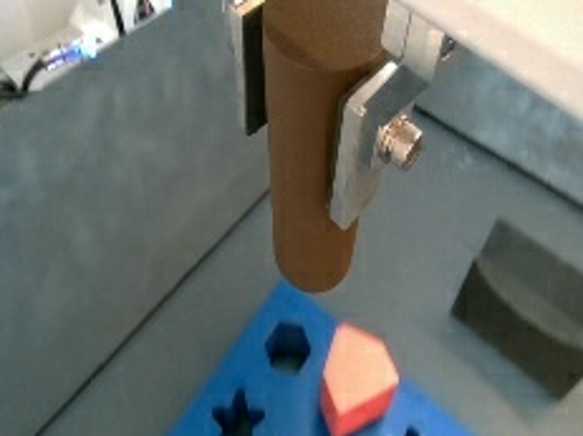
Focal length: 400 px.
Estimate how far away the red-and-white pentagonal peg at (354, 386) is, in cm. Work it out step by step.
Physical size ~ 5.8 cm
Edge pixels: (323, 376), (393, 399)
Size in the image = sqrt((393 - 323)**2 + (399 - 376)**2) = 74 px
Depth = focal length * physical size / size in the image = 400 * 5.8 / 74 = 31.4 cm
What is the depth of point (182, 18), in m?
0.470
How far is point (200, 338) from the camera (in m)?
0.431
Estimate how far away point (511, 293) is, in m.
0.448
